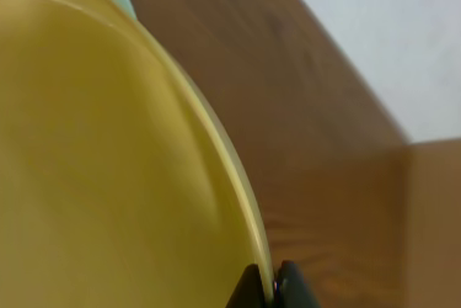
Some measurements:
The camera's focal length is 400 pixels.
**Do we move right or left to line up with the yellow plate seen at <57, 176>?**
left

